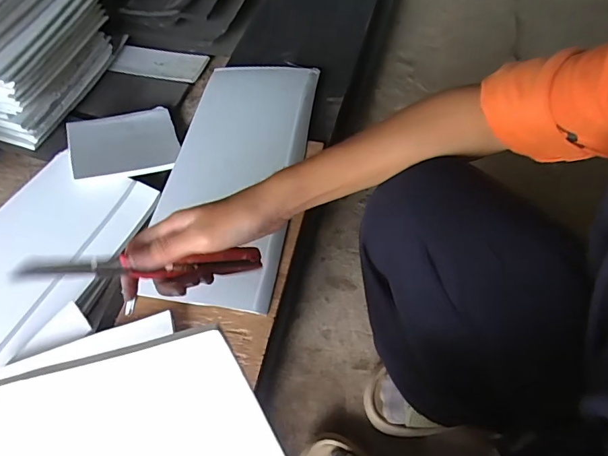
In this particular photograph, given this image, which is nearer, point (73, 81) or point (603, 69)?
point (603, 69)

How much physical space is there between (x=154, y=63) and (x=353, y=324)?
29.11 inches

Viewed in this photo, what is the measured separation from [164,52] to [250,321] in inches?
27.80

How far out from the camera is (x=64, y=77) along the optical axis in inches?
34.37

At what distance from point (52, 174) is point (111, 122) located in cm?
14.8

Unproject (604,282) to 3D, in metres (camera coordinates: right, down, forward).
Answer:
(0.173, 0.031, 0.253)

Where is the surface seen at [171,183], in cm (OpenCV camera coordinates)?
(-24.8, -8.3, 81.0)

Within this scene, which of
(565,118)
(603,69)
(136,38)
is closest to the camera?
(603,69)

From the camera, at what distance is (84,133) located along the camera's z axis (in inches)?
31.62

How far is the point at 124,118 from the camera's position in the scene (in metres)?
0.87

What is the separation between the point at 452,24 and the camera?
107.2 centimetres

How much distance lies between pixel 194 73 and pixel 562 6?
3.291ft

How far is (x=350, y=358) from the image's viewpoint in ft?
2.17

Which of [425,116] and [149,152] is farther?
[149,152]

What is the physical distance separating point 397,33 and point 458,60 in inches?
6.06

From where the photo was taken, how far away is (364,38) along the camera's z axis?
99.9cm

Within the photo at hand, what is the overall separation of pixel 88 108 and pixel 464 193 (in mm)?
888

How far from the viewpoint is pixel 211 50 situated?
0.97 meters

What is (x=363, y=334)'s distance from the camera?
2.220ft

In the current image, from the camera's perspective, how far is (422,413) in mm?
558

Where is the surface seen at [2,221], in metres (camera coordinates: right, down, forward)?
(-0.549, -0.011, 0.786)

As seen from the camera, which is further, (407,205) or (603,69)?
(407,205)

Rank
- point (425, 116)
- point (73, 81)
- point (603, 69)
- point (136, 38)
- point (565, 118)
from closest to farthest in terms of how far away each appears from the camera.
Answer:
point (603, 69) < point (565, 118) < point (425, 116) < point (73, 81) < point (136, 38)
